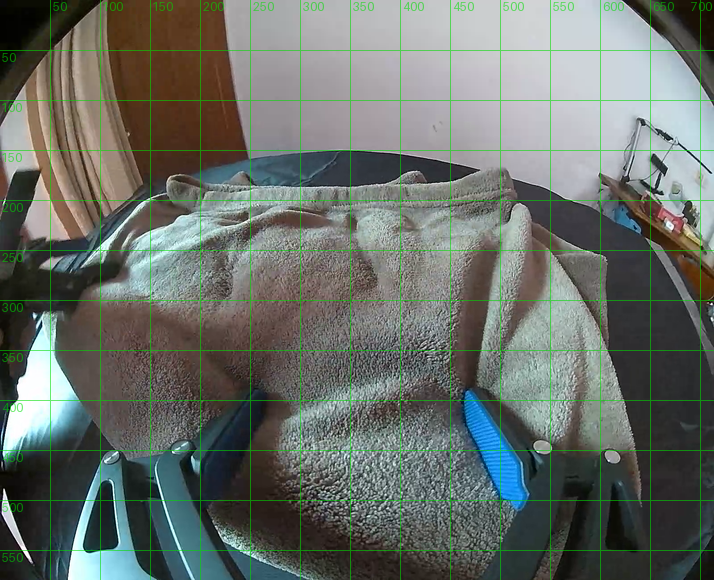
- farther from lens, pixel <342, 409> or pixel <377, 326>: pixel <377, 326>
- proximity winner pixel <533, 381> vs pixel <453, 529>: pixel <453, 529>
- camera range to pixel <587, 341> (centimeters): 9.7
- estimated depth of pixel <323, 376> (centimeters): 11.3
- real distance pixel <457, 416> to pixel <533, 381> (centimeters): 3.5
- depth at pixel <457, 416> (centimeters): 9.9
